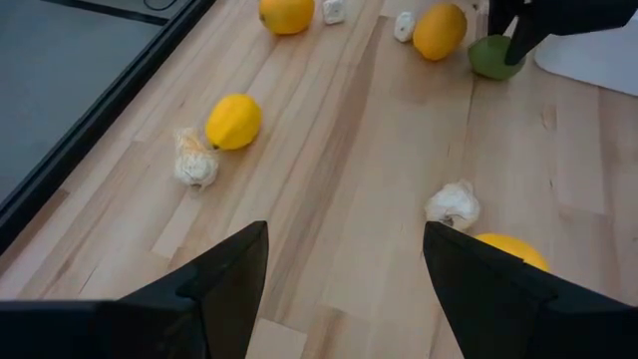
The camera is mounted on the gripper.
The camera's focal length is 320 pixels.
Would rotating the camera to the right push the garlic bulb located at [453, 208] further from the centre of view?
no

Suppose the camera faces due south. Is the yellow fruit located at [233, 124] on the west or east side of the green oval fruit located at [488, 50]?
east

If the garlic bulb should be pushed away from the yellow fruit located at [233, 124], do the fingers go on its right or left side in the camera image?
left

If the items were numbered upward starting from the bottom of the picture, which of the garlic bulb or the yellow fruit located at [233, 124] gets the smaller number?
the garlic bulb

